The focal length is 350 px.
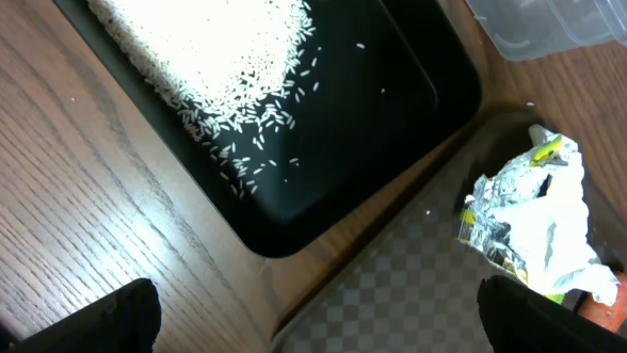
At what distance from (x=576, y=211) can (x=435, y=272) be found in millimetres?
114

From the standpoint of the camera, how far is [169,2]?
0.22 m

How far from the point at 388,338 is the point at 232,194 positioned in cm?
16.6

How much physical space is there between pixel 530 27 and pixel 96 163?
0.989 ft

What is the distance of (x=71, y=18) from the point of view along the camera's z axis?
0.21 meters

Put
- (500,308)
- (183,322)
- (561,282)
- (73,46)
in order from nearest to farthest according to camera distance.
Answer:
1. (500,308)
2. (73,46)
3. (183,322)
4. (561,282)

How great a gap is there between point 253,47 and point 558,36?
19.6 cm

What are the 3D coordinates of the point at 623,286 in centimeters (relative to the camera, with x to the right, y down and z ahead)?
(24.9, 8.8, 27.3)

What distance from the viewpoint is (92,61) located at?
0.22 m

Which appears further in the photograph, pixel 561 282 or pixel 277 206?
pixel 561 282

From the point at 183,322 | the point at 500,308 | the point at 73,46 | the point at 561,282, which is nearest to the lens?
the point at 500,308

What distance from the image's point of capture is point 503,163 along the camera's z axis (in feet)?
0.90

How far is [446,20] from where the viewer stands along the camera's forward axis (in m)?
0.22

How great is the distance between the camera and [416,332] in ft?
0.90

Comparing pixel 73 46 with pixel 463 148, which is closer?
pixel 73 46

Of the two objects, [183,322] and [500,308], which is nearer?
[500,308]

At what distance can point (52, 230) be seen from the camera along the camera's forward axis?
22.7 cm

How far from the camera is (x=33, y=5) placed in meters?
0.21

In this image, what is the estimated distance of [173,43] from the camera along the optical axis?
224 millimetres

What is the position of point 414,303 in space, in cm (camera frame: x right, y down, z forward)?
(8.0, 10.0, 27.2)

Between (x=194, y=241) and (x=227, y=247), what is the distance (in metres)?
0.02

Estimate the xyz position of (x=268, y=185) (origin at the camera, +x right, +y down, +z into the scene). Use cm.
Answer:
(-3.2, 0.6, 24.5)

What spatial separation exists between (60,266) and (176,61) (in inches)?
6.14
